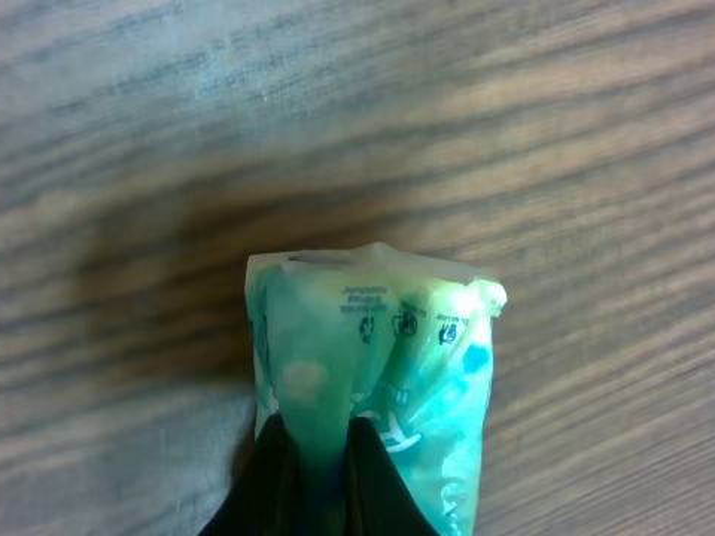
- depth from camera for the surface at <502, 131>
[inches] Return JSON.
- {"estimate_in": 4}
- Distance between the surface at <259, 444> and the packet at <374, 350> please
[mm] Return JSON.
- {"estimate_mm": 25}
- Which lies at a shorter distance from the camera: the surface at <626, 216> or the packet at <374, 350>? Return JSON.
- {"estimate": "packet at <374, 350>"}
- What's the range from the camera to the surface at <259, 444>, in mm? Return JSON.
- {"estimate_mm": 79}
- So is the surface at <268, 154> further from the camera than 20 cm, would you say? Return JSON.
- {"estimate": false}
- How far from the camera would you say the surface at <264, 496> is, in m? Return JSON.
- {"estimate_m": 0.06}
